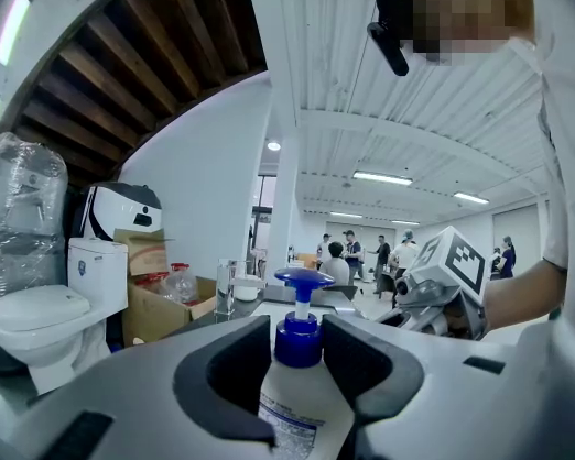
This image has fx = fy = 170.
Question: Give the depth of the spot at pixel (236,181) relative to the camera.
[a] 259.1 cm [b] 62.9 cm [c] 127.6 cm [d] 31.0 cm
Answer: c

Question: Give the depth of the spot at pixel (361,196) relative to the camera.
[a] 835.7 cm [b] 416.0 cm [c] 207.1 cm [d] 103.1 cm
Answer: b

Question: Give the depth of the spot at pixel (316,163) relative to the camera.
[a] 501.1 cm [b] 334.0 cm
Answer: b

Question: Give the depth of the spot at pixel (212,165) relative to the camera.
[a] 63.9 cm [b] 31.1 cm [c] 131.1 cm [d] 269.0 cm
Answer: c

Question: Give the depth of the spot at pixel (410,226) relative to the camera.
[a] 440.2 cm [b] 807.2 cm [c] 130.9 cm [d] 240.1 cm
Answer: a

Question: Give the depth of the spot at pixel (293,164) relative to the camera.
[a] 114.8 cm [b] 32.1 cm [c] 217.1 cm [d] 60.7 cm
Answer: c

